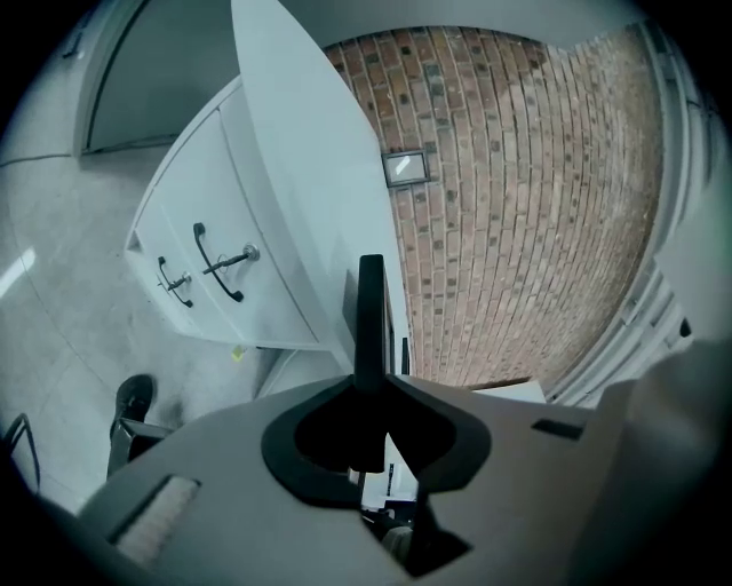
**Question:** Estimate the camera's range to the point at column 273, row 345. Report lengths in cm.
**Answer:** ~27.1 cm

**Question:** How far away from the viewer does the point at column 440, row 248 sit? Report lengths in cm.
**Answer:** ~69.0 cm

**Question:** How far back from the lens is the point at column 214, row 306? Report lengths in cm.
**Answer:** ~24.2 cm

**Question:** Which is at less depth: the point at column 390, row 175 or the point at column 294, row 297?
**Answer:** the point at column 294, row 297

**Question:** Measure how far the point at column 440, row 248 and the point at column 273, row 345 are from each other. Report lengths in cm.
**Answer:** ~68.3 cm

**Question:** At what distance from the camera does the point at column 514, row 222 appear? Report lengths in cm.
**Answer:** ~56.1 cm

